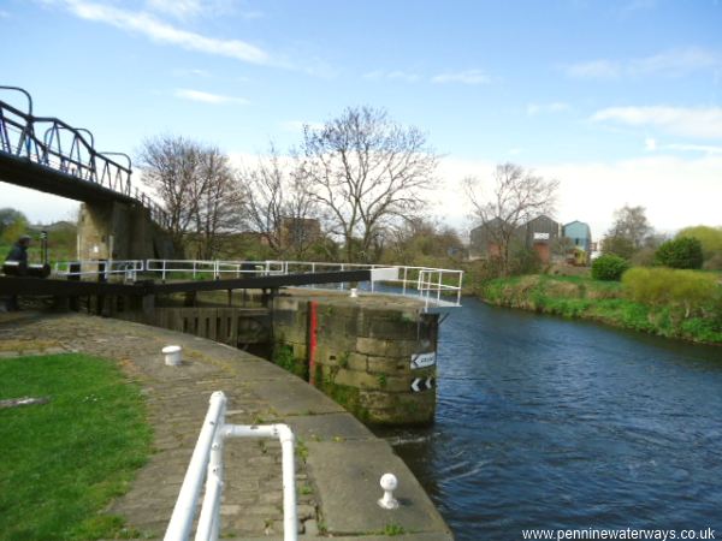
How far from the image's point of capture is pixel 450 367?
18.4 m

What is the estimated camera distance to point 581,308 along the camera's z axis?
35.5 metres

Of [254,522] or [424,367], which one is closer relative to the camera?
[254,522]

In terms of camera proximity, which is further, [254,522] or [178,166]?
[178,166]

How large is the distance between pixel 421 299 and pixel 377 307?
228 cm

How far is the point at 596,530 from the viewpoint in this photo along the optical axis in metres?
7.98

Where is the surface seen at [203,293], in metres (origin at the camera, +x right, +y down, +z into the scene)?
(-6.72, 1.00, 22.72)

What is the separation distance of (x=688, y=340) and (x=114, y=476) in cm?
2932

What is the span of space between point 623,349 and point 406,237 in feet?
39.2

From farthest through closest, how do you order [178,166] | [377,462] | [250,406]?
1. [178,166]
2. [250,406]
3. [377,462]

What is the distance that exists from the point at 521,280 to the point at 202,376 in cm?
3937

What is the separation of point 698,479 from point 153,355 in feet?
34.2

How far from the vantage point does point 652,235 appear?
69.1 m

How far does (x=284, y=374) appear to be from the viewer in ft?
29.2

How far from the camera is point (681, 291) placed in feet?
96.5

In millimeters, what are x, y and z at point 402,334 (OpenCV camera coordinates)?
(969, 1503, 12391)

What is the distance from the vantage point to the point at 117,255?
21547mm

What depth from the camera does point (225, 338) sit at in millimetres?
16172

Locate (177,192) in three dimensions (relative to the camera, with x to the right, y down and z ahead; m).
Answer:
(-11.34, -4.79, 32.78)

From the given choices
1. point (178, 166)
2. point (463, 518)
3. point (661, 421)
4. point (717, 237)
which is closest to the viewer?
point (463, 518)

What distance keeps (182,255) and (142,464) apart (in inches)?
1162

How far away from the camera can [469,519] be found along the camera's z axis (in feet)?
26.7
